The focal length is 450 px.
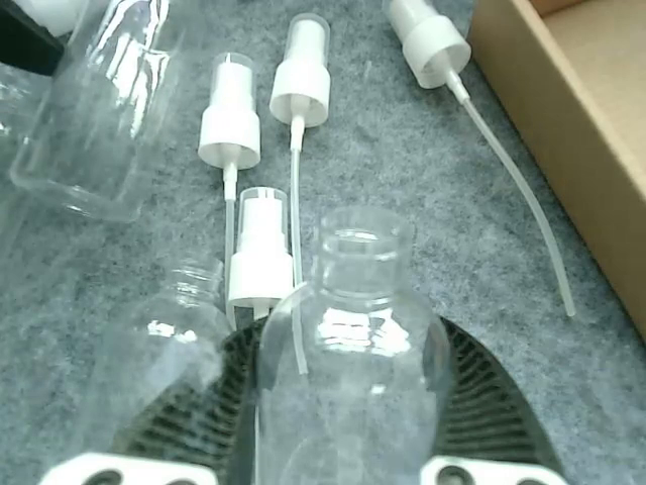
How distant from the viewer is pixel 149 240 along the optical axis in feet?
0.58

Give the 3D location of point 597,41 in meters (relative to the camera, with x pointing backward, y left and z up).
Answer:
(-0.197, -0.113, 0.087)

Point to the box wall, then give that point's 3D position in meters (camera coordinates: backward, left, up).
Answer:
[565,121], at (-0.154, -0.078, 0.041)

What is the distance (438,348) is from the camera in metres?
0.11

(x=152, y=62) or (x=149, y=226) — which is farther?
(x=152, y=62)

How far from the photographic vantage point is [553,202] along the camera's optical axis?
17.9 centimetres

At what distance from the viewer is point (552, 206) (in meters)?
0.18

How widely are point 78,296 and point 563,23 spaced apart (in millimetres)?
230

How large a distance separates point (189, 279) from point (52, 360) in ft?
0.18

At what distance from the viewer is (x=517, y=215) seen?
177 millimetres

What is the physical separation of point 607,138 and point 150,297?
6.49 inches

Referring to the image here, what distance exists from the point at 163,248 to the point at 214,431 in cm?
10.8

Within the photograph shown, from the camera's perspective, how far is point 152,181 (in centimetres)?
18.5

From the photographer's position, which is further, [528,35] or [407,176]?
[407,176]

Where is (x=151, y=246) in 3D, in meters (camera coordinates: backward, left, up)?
(-0.178, 0.071, -0.001)

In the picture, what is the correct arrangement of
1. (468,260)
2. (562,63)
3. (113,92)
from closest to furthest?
(562,63)
(468,260)
(113,92)

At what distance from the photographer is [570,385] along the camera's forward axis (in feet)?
0.53

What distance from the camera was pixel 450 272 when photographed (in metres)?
0.17
